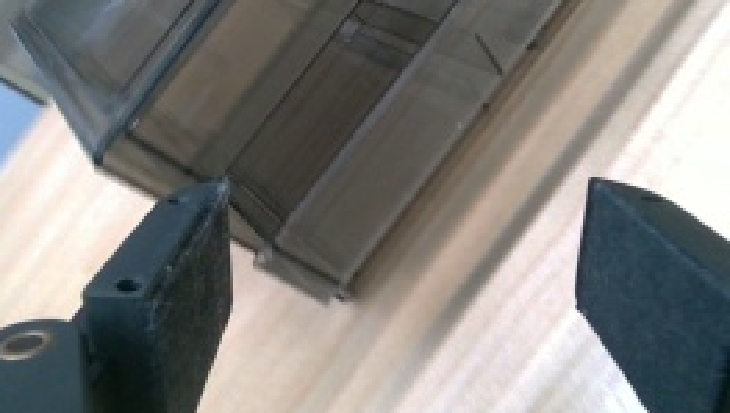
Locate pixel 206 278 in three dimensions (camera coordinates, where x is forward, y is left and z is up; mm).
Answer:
(90, 24, -11)

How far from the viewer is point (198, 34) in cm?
13.5

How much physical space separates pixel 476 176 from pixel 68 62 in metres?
0.134

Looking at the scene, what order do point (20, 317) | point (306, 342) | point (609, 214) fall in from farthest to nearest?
point (20, 317) → point (306, 342) → point (609, 214)

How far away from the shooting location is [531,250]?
18.2 cm

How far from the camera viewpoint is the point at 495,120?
0.208m

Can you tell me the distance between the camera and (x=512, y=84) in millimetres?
209

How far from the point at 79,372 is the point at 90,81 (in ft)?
0.390

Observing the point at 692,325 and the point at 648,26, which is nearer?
the point at 692,325

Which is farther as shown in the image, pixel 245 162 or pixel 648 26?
pixel 648 26

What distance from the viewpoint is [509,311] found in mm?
177

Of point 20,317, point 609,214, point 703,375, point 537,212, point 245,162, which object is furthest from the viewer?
point 20,317

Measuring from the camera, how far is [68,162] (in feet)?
1.225

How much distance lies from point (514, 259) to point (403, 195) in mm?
41

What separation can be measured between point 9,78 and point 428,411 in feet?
4.284

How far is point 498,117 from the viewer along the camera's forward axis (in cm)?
20.8

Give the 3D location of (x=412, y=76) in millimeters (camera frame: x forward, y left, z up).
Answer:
(178, -14, 39)

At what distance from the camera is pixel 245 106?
0.496 ft

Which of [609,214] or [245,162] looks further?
[245,162]

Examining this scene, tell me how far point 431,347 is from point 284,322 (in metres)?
0.061

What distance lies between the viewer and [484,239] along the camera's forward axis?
7.53 inches

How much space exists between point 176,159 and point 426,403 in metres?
0.100

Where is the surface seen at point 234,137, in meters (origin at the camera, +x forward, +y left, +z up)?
(0.153, 0.033, 0.018)
